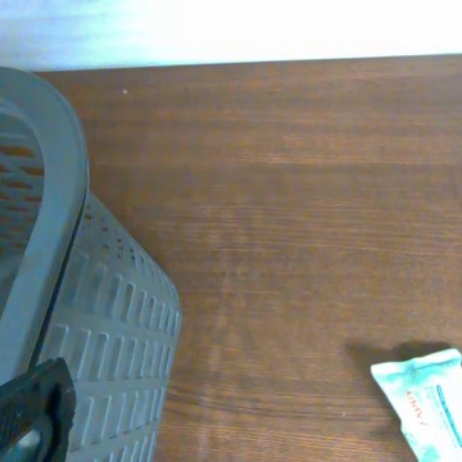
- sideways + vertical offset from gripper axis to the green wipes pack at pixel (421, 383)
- 122 mm to the right / 207 mm down
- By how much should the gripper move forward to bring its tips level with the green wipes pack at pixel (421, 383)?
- 198 mm
